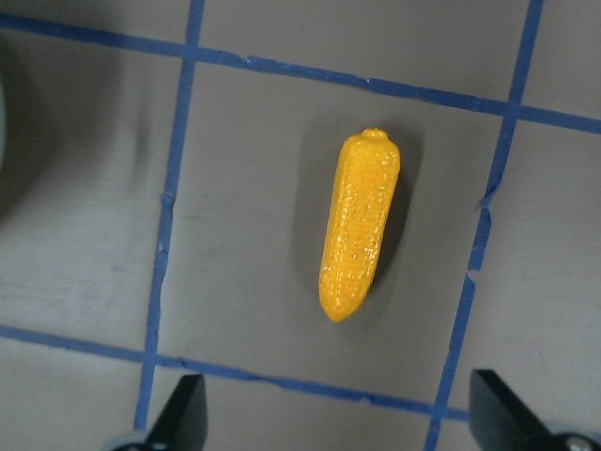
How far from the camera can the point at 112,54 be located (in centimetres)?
31.3

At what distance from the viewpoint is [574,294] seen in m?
0.332

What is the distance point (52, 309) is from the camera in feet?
1.137

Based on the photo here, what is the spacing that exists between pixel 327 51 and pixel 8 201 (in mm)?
265

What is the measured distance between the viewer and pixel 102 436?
0.363 meters

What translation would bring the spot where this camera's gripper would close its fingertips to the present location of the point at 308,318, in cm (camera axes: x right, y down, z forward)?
(-0.7, 1.5, 18.1)

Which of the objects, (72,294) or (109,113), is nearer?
(109,113)

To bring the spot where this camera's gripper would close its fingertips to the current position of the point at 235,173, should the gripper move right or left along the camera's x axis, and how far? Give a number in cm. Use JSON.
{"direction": "left", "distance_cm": 6.2}

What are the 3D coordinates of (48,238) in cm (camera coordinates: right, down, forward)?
(-19.6, 1.0, 33.7)

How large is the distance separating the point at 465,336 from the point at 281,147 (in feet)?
0.667

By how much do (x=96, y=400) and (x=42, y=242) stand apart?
136 millimetres

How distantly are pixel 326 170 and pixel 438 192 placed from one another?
84 millimetres

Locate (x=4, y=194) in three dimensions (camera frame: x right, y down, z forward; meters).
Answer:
(-0.228, -0.024, 0.332)

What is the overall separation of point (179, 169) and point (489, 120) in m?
0.228

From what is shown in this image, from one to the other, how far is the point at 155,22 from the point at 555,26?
11.01 inches

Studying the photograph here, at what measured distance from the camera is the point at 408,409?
1.151 feet

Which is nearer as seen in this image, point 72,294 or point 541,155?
point 541,155

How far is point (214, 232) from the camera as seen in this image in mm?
332

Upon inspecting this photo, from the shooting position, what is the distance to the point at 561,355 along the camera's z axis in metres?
0.340

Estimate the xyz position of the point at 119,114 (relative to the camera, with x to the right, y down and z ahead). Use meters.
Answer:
(-0.134, -0.082, 0.320)

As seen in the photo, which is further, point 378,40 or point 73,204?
point 73,204

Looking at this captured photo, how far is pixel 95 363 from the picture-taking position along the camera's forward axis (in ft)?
1.158

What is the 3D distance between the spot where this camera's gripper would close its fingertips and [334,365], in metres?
0.194

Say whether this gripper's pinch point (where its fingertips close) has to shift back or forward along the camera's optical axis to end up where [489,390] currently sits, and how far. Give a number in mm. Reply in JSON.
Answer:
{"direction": "back", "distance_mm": 31}

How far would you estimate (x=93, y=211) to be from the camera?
332 millimetres
